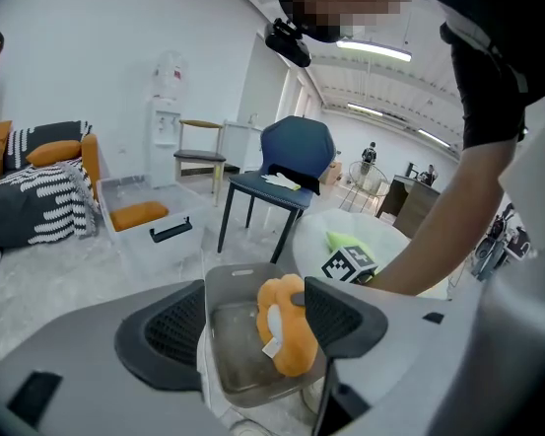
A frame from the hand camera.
depth of the spot at <293, 226>	79 cm
the blue chair at <296, 142> range from camera	81 cm
lens-to-spot at <262, 69> distance	187 cm
the spot at <299, 209> camera range	57 cm
the spot at <122, 224> depth from viewpoint	56 cm
est. distance the spot at <283, 84> to the blue chair at <296, 142>	309 cm
distance camera to the spot at <217, 335>	43 cm
